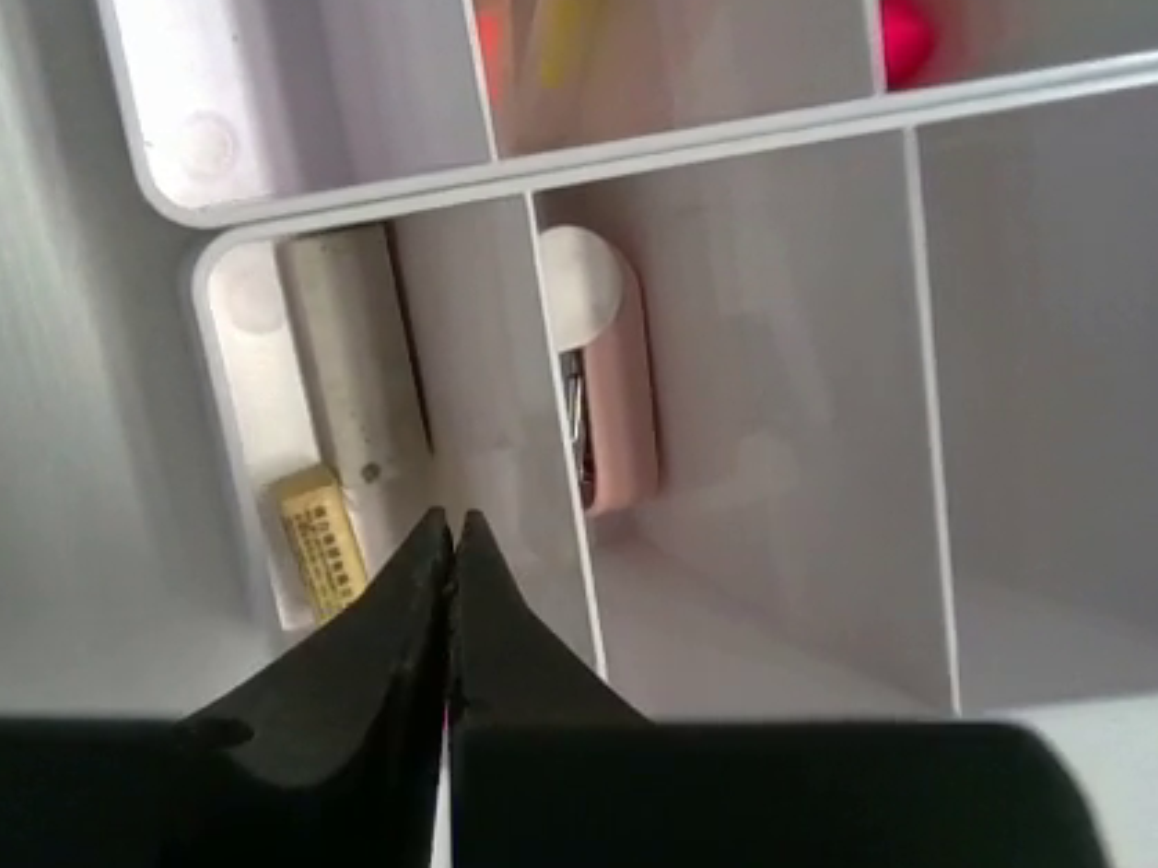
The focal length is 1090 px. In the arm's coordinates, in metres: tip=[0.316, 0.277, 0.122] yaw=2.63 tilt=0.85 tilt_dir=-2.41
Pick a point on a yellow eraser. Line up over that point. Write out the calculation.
Yellow eraser: at (310, 496)
Where the gripper would land: (318, 447)
Gap right in the picture ≈ -0.005 m
Gap up in the picture ≈ -0.008 m
Picture right, in the arm's axes = (cos(yaw), sin(yaw)) = (cos(2.63), sin(2.63)) = (-0.872, 0.490)
Picture up, in the arm's axes = (-sin(yaw), cos(yaw)) = (-0.490, -0.872)
Move = gap right × picture right + gap up × picture up = -0.005 × (-0.872, 0.490) + (-0.008) × (-0.490, -0.872) = (0.008, 0.005) m
Target = tip + move = (0.316, 0.277) + (0.008, 0.005) = (0.324, 0.282) m
Length of the move = √(0.008² + 0.005²) = 0.009 m
Lined up before the move (within 0.02 m)? 0.009 < 0.02, so yes
